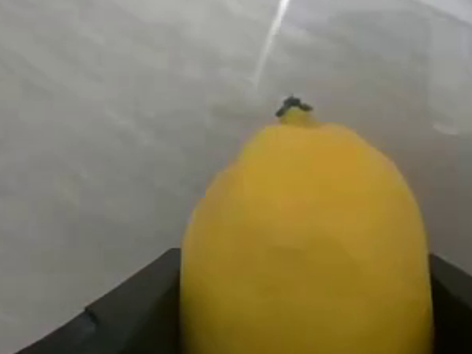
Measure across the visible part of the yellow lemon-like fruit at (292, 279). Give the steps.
Physical size ≈ 4.2 cm
Endpoints: (180, 279), (430, 279)
Size in pixels = 430 - 180 = 250 px
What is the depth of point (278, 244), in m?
0.079
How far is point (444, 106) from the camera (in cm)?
11.6
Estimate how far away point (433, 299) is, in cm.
9.0
